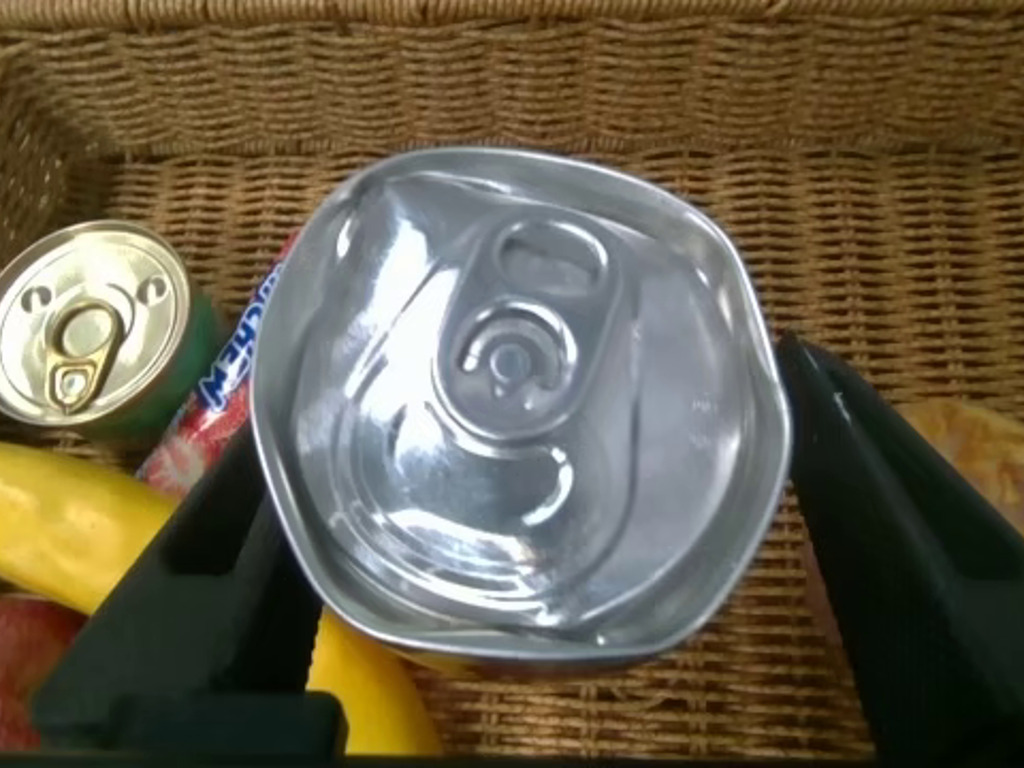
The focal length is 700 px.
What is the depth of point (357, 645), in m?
0.155
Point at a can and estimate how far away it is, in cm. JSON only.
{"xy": [99, 333], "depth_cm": 20.5}
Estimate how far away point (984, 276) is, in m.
0.231
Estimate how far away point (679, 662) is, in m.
0.198
